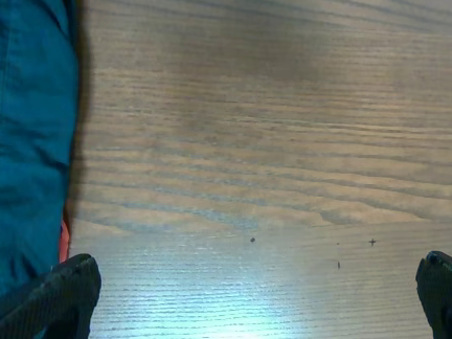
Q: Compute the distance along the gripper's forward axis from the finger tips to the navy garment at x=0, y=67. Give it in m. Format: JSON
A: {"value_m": 0.168}
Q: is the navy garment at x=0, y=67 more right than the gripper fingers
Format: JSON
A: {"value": false}
